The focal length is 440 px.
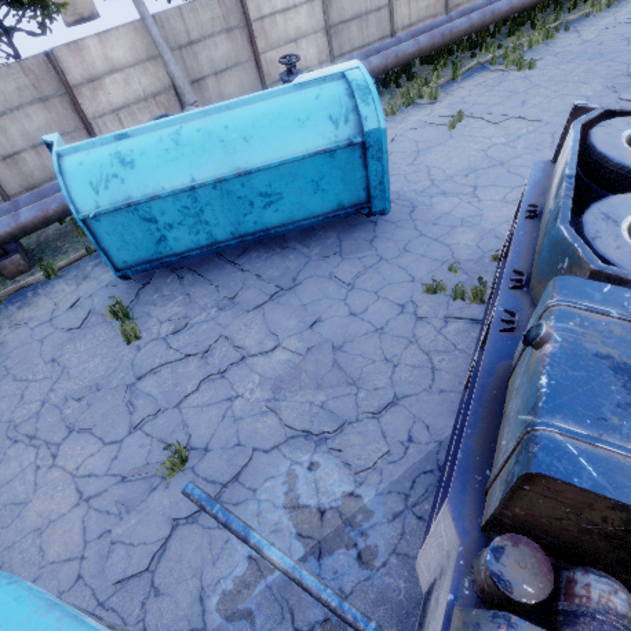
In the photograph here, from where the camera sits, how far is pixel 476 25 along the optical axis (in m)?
15.2

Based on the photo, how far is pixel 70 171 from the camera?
7655 millimetres

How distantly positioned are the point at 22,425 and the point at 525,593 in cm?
754

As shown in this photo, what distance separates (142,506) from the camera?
18.1 ft

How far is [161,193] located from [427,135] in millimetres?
7634

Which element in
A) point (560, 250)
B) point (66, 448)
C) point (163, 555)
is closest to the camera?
point (560, 250)

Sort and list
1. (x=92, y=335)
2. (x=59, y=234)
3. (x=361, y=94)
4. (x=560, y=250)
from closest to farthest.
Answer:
(x=560, y=250), (x=361, y=94), (x=92, y=335), (x=59, y=234)

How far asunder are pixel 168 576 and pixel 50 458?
2863mm

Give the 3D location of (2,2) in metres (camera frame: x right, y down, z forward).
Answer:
(-10.56, -10.53, 14.83)

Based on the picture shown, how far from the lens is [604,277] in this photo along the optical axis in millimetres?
3058

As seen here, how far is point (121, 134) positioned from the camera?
7.89 metres

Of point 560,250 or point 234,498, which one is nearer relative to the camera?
point 560,250

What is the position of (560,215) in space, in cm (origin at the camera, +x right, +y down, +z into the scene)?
(189, -77, 348)

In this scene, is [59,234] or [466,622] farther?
[59,234]

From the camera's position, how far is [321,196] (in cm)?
833

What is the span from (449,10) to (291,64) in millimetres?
9284

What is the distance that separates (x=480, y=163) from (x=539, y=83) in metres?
5.02

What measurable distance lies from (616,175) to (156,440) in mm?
6285

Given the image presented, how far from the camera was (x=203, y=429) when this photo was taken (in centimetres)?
625

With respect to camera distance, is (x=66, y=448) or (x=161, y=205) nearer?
(x=66, y=448)

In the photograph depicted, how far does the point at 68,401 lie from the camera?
282 inches

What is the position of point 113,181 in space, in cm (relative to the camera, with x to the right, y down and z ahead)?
(-349, -231, 758)

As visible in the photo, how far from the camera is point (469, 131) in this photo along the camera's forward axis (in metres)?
11.7
